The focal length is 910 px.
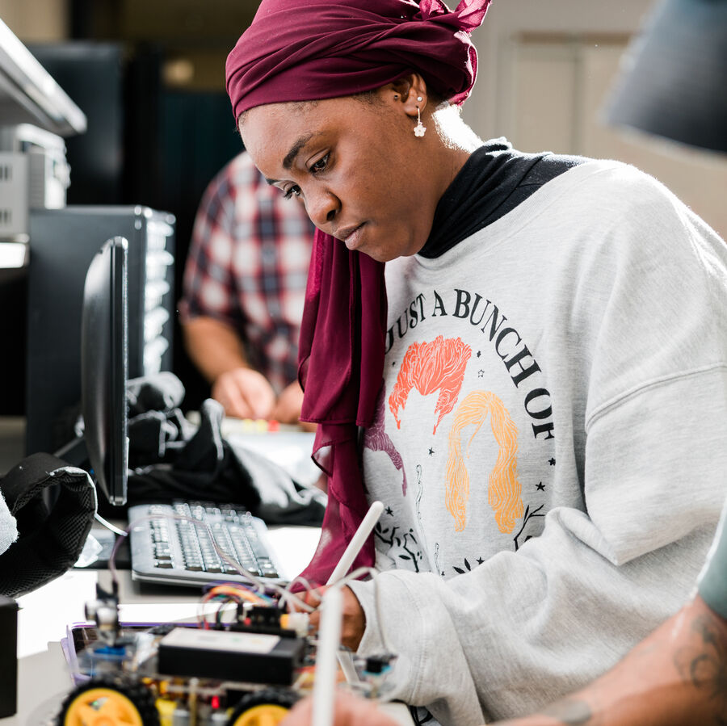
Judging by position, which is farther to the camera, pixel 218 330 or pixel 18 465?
pixel 218 330

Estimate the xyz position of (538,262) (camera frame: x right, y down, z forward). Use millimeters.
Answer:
(187, -107, 970)

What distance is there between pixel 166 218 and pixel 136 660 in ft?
5.27

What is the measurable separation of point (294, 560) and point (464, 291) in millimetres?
491

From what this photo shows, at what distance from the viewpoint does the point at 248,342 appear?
296cm

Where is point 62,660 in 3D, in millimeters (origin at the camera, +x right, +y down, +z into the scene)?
(-299, 296, 904)

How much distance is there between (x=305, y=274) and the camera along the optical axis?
9.45 feet

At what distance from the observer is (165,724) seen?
0.58m

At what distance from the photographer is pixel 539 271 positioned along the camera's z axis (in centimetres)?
96

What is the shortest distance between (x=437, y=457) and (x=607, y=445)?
24cm

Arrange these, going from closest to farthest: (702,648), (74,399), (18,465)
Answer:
(702,648)
(18,465)
(74,399)

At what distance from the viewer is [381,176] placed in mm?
1019

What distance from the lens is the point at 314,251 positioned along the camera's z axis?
1.25 m

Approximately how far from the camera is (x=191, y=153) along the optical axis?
12.0ft

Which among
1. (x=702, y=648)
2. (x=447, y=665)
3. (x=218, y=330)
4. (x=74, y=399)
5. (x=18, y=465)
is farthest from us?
(x=218, y=330)

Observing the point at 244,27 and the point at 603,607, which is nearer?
the point at 603,607

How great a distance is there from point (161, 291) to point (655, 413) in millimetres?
1383

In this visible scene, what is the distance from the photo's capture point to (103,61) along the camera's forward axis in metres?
3.15

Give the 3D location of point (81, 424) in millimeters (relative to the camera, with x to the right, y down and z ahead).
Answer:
(-487, 106, 1570)

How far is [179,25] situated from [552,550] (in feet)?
15.2

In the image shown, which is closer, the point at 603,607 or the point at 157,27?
the point at 603,607

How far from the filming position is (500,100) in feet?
12.4

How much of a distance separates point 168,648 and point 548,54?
3635 mm
